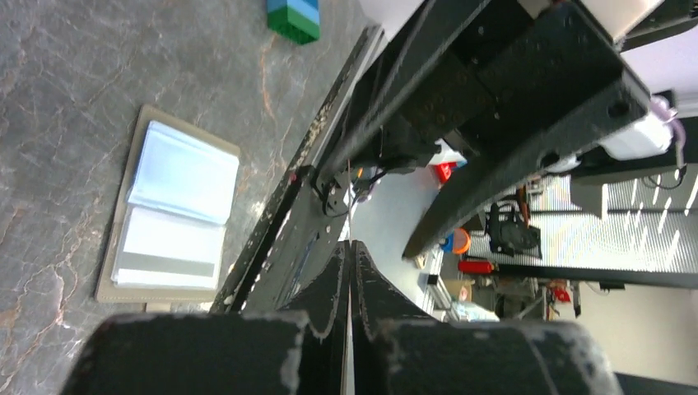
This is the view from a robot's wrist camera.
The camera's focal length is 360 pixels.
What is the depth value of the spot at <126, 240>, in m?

About 0.272 m.

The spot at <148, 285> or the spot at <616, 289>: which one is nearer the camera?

The spot at <148, 285>.

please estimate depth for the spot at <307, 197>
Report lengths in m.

About 0.478 m.

